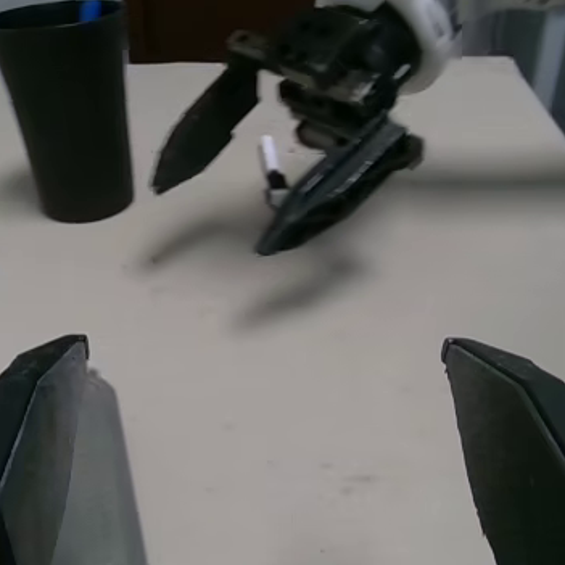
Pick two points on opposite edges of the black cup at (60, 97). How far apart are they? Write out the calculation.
Real size ≈ 13.5 cm
Endpoints: (50, 3), (75, 220)
Apparent size = √((75 - 50)² + (220 - 3)²) = 218 px
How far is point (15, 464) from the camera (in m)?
0.082
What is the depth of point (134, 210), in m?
0.401
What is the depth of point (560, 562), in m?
0.077
